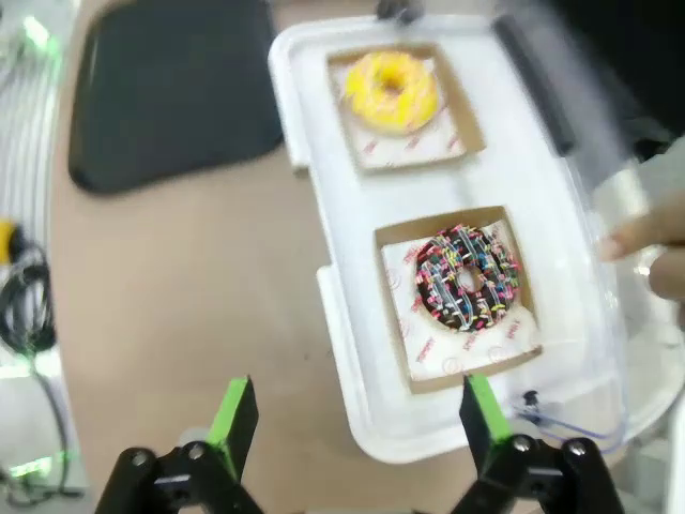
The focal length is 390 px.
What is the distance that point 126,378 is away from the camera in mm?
305

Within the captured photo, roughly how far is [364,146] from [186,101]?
184mm

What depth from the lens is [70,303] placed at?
1.054 ft

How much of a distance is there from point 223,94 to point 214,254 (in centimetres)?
15.7

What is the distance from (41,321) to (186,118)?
375mm

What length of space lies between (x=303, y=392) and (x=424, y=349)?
100 mm

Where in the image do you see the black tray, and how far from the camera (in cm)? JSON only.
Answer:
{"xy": [161, 96], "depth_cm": 35.1}

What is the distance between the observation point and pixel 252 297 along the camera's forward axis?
1.026 feet

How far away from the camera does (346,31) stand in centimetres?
32.9

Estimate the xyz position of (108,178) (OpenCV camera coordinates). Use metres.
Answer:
(-0.231, -0.092, 0.343)

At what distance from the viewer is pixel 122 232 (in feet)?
1.090

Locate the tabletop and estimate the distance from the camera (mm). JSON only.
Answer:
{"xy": [193, 311], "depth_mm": 314}

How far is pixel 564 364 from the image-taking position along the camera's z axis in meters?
0.269

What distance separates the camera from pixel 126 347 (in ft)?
1.021

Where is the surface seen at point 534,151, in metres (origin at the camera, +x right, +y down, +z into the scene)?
(0.179, -0.107, 0.312)

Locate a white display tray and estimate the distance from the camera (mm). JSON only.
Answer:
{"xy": [348, 321], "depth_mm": 293}

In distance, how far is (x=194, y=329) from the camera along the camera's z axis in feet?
1.021
